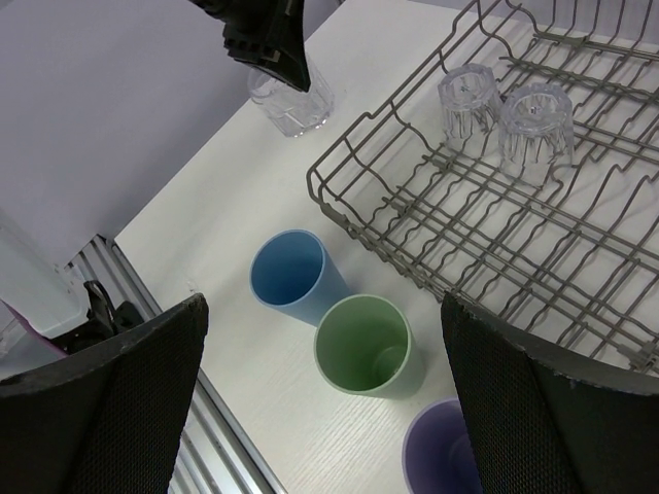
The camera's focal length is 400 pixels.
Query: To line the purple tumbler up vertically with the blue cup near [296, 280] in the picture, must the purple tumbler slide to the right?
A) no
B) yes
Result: A
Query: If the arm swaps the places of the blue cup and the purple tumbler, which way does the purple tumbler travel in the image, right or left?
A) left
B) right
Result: A
